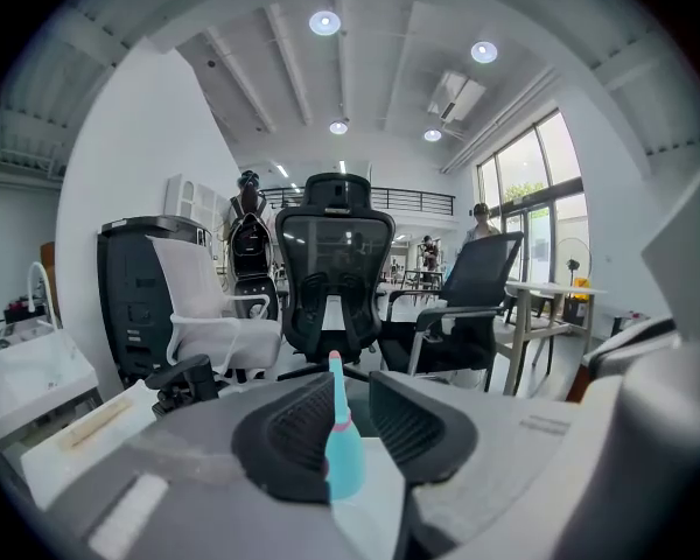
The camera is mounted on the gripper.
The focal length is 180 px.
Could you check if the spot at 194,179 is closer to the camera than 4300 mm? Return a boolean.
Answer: true
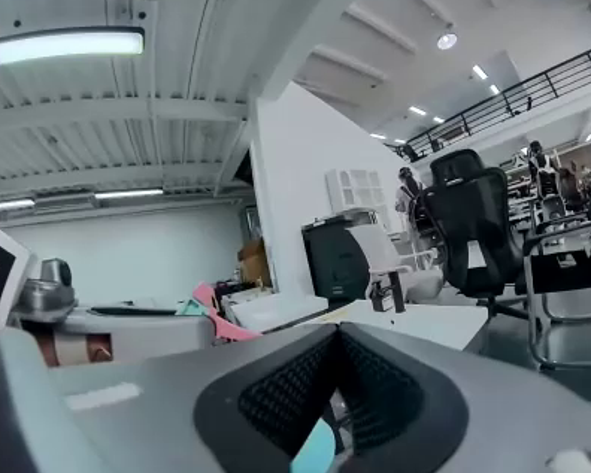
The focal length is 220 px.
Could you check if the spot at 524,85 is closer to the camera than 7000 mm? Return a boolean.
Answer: true
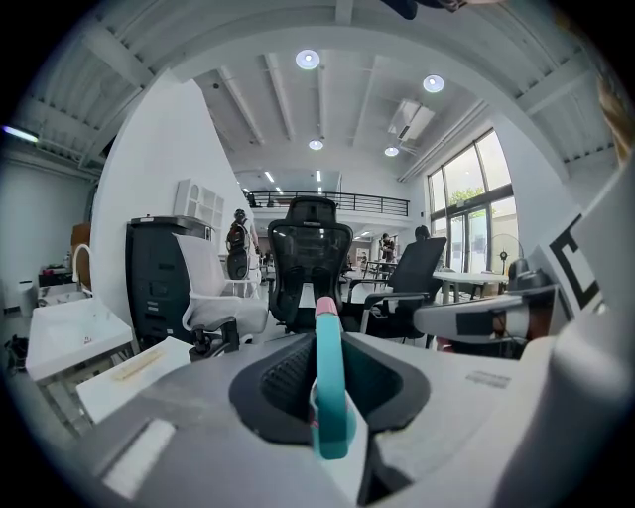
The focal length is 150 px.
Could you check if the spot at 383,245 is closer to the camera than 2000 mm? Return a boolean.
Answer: false
